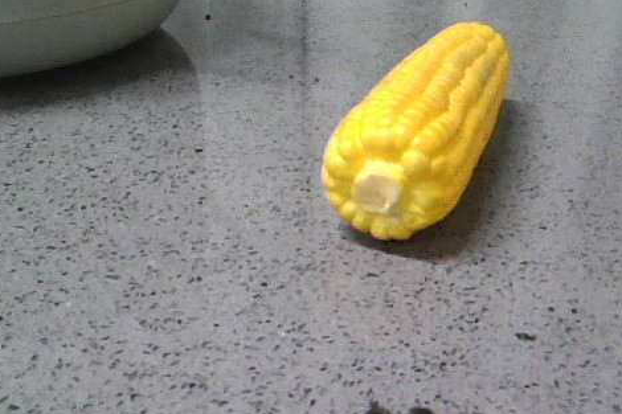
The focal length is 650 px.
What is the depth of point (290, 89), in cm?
33.9
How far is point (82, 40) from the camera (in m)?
0.307
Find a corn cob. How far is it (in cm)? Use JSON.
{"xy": [418, 126], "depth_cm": 20.6}
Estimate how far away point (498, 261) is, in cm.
23.0
